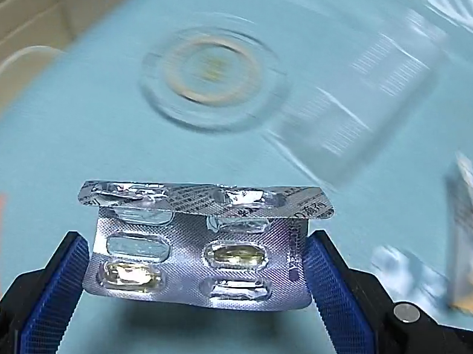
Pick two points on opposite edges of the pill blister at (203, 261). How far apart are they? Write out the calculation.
Real size: about 4.0 cm
Endpoints: (202, 306), (206, 185)
Size in pixels = sqrt((206 - 202)^2 + (306 - 185)^2) = 121 px
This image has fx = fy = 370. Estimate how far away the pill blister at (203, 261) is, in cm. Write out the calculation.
Distance = focal length * real size / size in pixels = 370 * 4.0 / 121 = 12.2 cm
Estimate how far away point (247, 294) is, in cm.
11.2
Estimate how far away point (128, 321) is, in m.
0.156
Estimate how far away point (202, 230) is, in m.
0.120
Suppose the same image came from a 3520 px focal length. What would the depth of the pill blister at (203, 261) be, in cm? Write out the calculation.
Distance = focal length * real size / size in pixels = 3520 * 4.0 / 121 = 116.4 cm
